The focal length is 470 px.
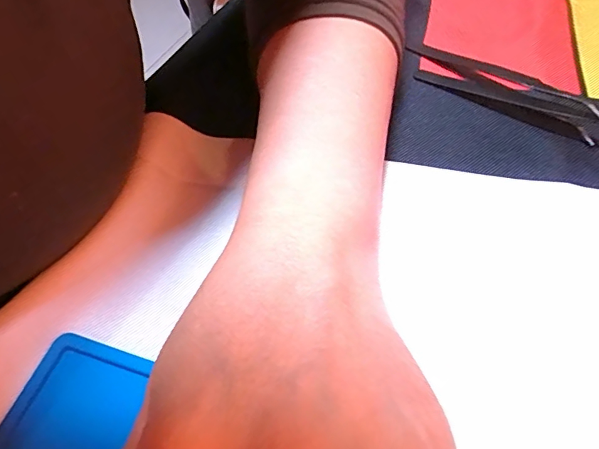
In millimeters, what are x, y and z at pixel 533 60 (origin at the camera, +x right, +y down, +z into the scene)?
(159, -112, 327)

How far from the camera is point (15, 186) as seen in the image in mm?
177

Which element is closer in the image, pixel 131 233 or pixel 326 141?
pixel 326 141

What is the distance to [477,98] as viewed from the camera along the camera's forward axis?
10.10 inches

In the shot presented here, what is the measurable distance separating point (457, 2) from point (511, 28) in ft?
0.183

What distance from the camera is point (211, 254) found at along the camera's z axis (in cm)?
20.8

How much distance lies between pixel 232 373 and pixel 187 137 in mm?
154

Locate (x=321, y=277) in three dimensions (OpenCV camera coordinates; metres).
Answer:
(0.007, 0.016, 0.146)

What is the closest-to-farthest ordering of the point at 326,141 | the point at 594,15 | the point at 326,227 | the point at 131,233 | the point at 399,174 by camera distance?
1. the point at 326,227
2. the point at 326,141
3. the point at 131,233
4. the point at 399,174
5. the point at 594,15

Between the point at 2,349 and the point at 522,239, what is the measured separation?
25.8 cm

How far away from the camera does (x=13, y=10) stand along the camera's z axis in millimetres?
126

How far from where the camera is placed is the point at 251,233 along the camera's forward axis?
0.159 m

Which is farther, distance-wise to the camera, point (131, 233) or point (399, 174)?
point (399, 174)

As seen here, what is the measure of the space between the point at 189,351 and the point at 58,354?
0.080m

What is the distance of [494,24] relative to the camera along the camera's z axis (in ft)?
1.107

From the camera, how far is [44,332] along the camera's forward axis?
17.8 centimetres

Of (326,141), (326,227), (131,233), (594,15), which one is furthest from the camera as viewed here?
(594,15)

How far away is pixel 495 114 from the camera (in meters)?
0.253

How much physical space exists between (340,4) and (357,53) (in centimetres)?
2.5

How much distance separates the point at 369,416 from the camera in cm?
11.3

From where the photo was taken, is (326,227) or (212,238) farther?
(212,238)

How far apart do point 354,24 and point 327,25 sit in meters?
0.013

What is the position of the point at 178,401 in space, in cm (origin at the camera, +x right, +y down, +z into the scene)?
(-3.0, 4.3, 11.3)
